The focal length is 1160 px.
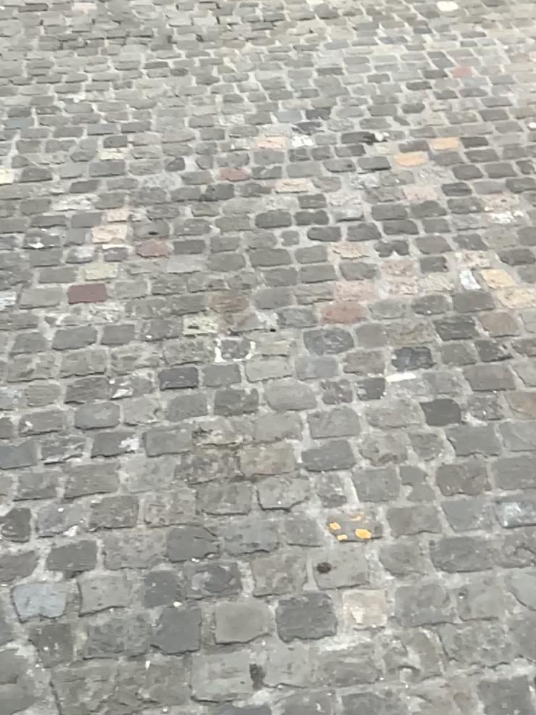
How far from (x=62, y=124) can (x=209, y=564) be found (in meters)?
2.19

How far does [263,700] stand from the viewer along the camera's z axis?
6.10 ft

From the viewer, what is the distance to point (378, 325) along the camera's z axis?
2729 millimetres

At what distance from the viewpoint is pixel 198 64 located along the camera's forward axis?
430 centimetres

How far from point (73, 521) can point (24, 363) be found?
57cm

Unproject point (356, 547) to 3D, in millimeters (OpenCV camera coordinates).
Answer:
(160, 341, 2126)

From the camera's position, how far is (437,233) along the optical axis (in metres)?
3.10

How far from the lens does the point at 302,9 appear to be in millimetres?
4798

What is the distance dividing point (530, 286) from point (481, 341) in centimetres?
28

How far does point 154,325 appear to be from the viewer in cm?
279

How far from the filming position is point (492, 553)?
209 cm

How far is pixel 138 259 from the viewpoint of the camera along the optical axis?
10.1 ft

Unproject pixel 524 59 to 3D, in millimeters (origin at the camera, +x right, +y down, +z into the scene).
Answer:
(960, -1113, 4201)

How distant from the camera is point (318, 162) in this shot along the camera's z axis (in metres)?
3.52

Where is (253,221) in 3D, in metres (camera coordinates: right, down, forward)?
(-0.04, -0.38, 3.21)
